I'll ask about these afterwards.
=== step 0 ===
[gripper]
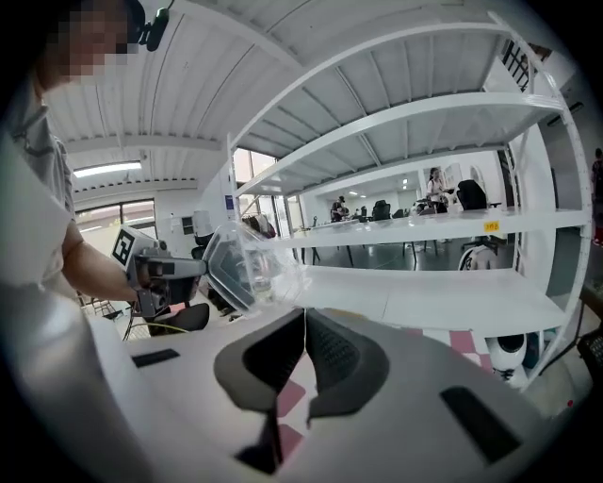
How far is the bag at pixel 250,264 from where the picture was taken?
about 22.2 centimetres
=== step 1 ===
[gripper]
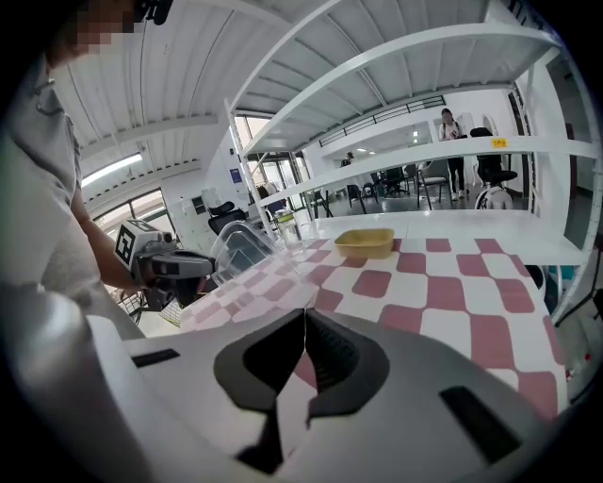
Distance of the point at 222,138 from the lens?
about 230.4 centimetres
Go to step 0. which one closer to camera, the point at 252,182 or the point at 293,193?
the point at 252,182
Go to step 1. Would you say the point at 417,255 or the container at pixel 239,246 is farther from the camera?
the point at 417,255
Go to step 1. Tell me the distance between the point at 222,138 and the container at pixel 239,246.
about 335.3 centimetres
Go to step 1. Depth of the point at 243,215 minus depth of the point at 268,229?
about 58.6 centimetres
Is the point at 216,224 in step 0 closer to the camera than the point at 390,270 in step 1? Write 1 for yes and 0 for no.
0
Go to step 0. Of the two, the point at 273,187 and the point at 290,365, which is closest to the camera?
the point at 290,365
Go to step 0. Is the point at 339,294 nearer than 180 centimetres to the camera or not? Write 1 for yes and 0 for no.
1
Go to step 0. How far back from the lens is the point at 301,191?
about 136.2 centimetres
